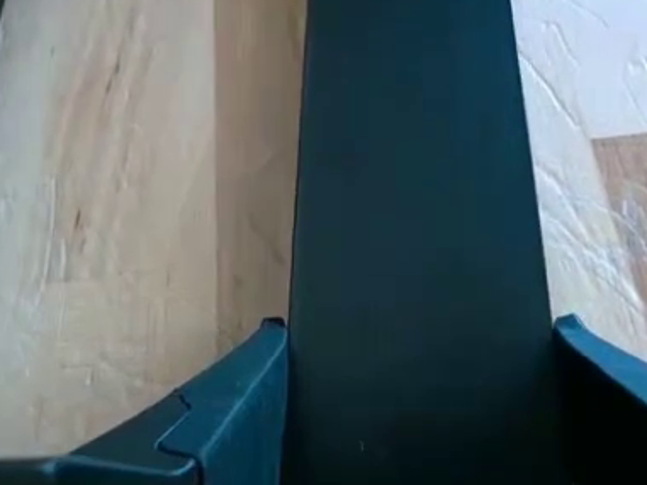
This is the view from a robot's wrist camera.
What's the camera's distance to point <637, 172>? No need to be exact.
Looking through the camera, point <637, 172> is about 4 inches away.
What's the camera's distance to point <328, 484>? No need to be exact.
Looking through the camera, point <328, 484> is about 3 inches away.
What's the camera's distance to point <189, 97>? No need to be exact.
Looking through the camera, point <189, 97> is about 5 inches away.
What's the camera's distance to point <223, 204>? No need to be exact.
Looking through the camera, point <223, 204> is about 4 inches away.
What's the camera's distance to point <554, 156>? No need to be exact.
Looking through the camera, point <554, 156> is about 4 inches away.
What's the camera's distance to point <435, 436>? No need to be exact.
Looking through the camera, point <435, 436> is about 3 inches away.
